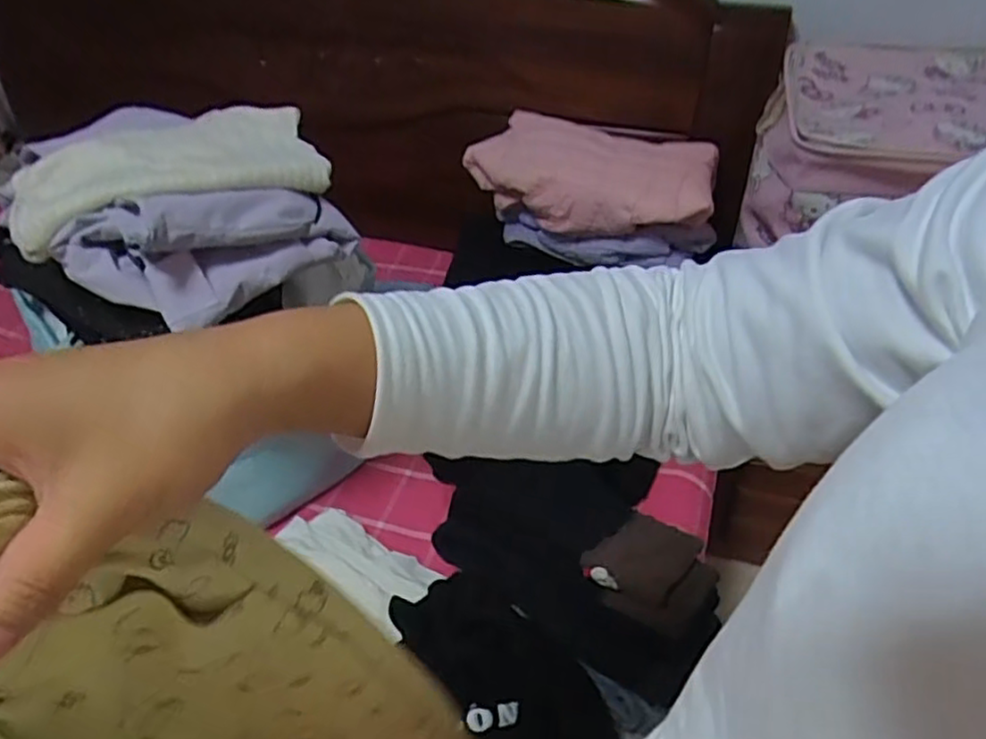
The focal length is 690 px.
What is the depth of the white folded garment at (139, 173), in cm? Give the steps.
Opposite edges: (6, 218), (312, 145)
True size: about 33.5 cm
Apparent size = sqrt((312 - 6)^2 + (218 - 145)^2) = 315 px
Distance from the camera = focal length * true size / apparent size = 690 * 33.5 / 315 = 73.4 cm
